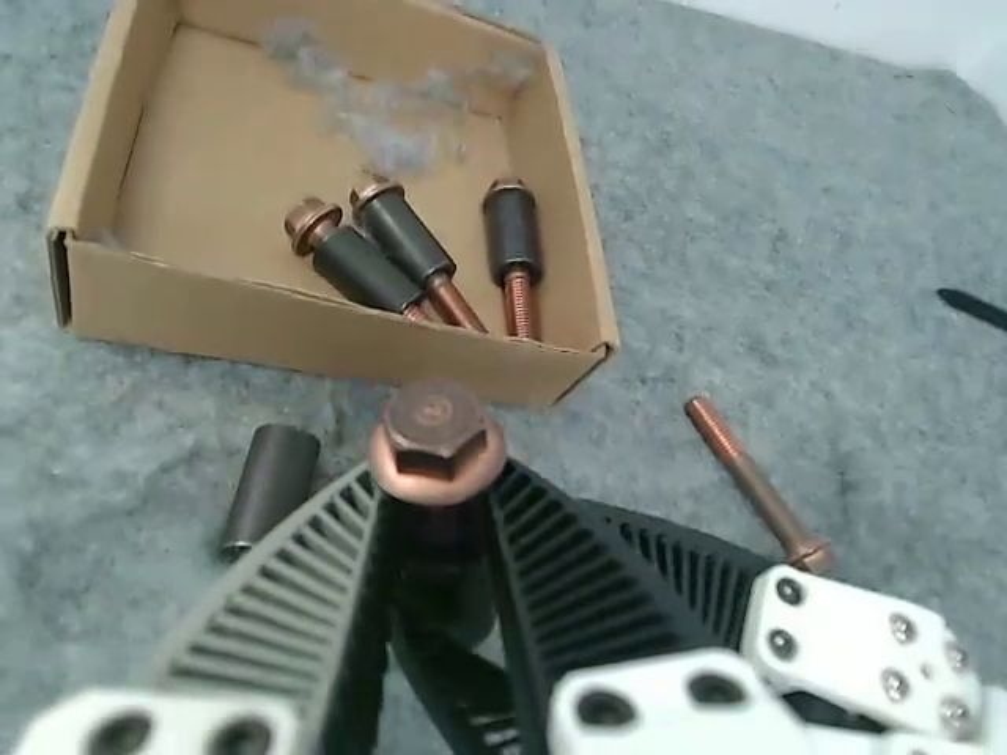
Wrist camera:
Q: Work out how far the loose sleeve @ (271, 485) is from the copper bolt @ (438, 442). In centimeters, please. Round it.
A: 6 cm.
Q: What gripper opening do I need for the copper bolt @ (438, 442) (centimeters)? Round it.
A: 2 cm.
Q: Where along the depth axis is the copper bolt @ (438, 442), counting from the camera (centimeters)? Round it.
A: 11 cm.
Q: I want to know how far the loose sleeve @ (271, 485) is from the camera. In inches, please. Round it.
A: 6 in.
